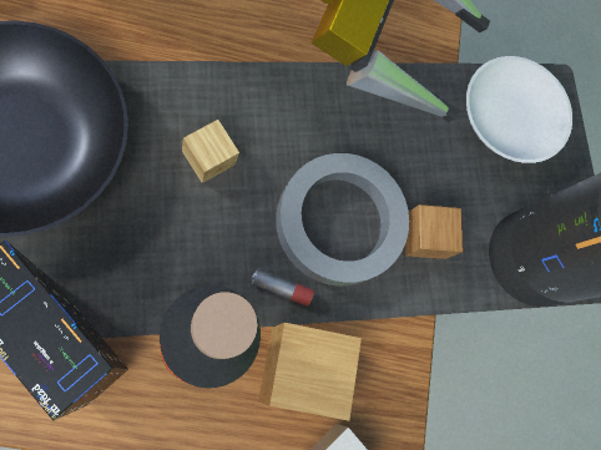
Work out how far the battery near (282, 287) is from the camera's viewpoint.
1. 6cm
2. 13cm
3. 54cm
4. 26cm
-> 3. 54cm
How much is the distance from point (286, 124) to the battery near (282, 287)?
1. 15cm
2. 27cm
3. 50cm
-> 1. 15cm
I need the actual distance from the cube near (210, 151) to the bowl near (519, 109), not the on-screen one.
1. 30cm
2. 53cm
-> 1. 30cm
